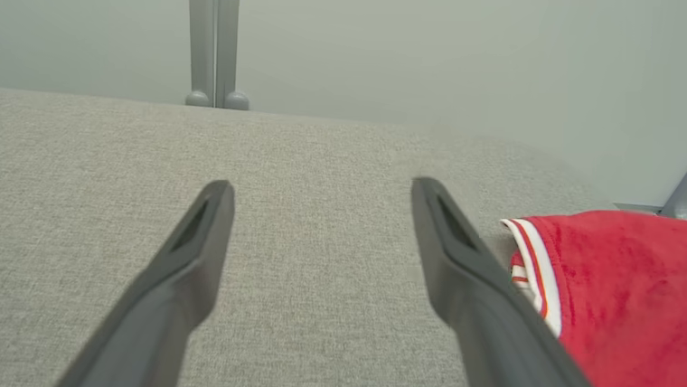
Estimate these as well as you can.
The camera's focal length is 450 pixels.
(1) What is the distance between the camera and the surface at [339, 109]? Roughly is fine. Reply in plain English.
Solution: Seen from the camera, the surface at [339, 109] lies at a depth of 77 centimetres.
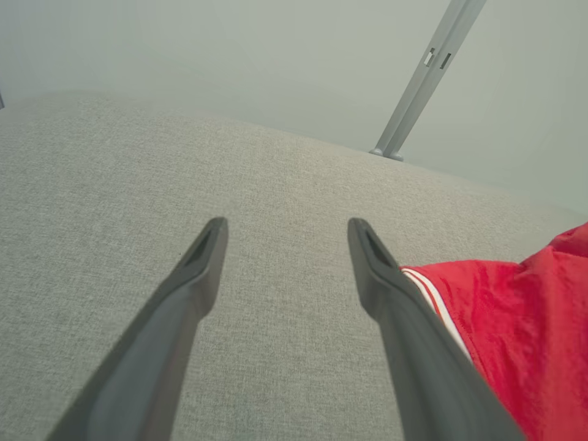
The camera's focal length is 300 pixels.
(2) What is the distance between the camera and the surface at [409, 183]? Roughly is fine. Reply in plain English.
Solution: Seen from the camera, the surface at [409, 183] lies at a depth of 42 centimetres.
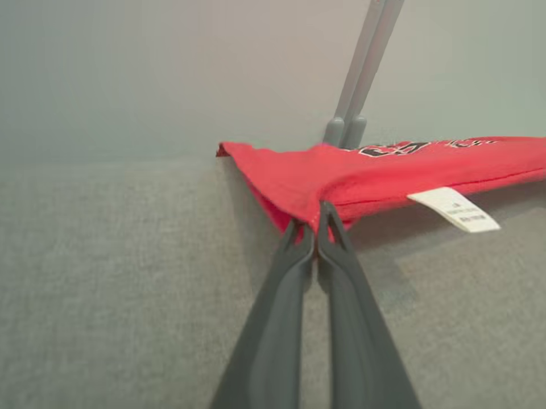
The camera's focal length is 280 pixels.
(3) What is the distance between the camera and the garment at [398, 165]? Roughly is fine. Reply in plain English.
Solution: Seen from the camera, the garment at [398, 165] lies at a depth of 18 centimetres.
